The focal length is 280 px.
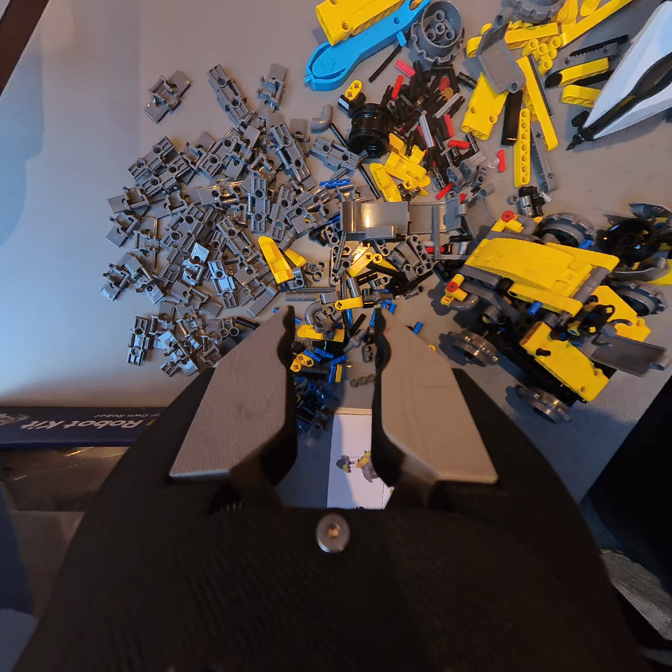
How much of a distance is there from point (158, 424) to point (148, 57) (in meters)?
0.272

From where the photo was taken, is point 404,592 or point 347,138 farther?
point 347,138

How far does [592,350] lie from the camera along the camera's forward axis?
21.1 cm

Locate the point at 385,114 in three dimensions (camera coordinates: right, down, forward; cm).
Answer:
(3.3, -15.1, 19.2)

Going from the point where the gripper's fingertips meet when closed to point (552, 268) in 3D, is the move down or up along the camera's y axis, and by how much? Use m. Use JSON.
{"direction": "up", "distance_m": 0.026}

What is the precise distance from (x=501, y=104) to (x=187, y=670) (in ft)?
1.053

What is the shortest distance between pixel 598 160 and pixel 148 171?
0.357 m

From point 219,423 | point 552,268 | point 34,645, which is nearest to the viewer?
point 34,645

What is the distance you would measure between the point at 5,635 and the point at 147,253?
0.688ft

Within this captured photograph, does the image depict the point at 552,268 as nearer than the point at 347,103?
Yes

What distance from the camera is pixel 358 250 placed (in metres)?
0.224

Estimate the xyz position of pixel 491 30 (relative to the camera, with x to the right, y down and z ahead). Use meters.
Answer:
(0.108, -0.212, 0.196)

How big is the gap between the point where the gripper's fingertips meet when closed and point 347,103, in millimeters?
168

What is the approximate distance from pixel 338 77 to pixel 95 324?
26.3 centimetres

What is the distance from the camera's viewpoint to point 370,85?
21.6 centimetres

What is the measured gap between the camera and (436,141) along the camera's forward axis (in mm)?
220

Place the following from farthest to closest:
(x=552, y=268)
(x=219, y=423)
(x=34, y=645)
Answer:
(x=552, y=268), (x=219, y=423), (x=34, y=645)

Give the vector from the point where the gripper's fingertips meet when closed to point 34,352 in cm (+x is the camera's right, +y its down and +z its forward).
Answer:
(-23.6, 2.8, 6.8)

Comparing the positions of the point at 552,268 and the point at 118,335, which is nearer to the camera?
the point at 552,268

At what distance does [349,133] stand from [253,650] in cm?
27.1

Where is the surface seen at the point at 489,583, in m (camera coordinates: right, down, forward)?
(0.024, 0.039, 0.044)

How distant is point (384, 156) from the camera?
223 mm

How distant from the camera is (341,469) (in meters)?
0.245

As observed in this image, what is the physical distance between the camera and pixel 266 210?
0.694ft

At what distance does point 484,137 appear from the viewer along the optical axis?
0.223 metres

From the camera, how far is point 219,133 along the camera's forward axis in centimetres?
21.2

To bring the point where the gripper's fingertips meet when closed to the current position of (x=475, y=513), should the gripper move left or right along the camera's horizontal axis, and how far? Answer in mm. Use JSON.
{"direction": "right", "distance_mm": 28}
